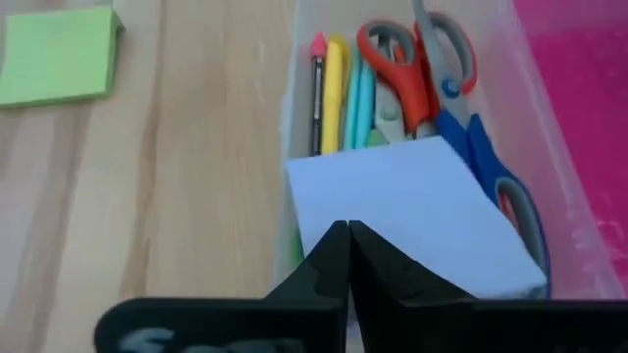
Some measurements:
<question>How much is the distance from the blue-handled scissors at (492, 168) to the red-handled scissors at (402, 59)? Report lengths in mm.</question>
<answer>88 millimeters</answer>
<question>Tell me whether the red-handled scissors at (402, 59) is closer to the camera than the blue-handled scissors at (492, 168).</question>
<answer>no</answer>
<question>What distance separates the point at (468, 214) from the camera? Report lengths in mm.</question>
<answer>127 millimeters</answer>
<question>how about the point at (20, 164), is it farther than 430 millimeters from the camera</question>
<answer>no</answer>
